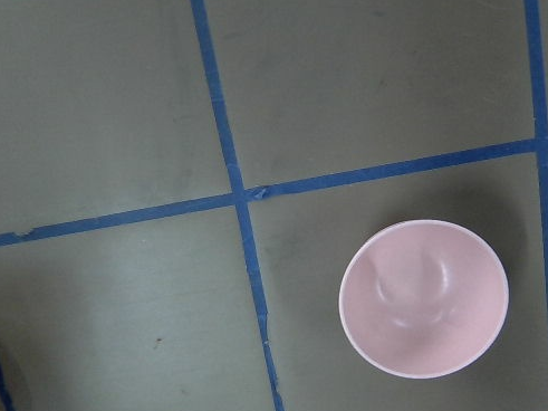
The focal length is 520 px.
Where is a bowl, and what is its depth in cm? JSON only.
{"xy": [423, 302], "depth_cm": 41.5}
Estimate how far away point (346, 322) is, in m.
0.37
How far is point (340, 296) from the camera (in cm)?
36.5
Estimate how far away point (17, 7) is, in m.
0.38
